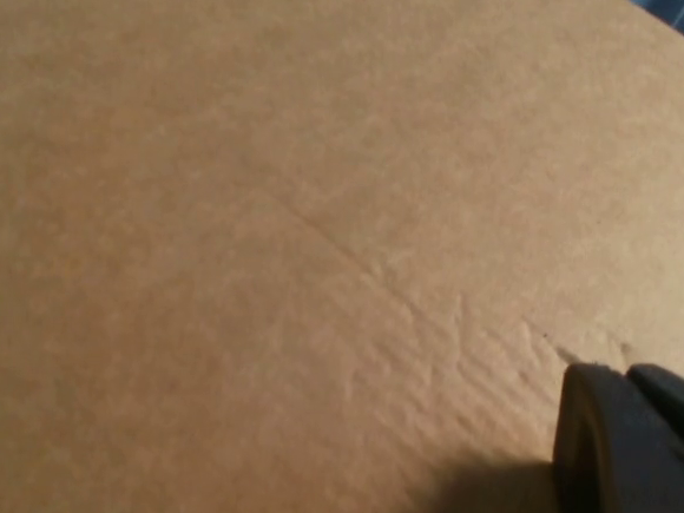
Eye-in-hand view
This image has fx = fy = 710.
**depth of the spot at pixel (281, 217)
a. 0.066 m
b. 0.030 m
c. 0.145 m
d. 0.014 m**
c.

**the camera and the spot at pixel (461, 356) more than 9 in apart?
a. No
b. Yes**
a.

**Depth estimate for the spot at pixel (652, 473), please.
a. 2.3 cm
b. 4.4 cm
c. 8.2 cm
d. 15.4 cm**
c.

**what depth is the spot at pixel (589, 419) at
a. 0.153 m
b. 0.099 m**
b.

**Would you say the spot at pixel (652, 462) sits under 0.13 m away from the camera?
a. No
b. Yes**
b.

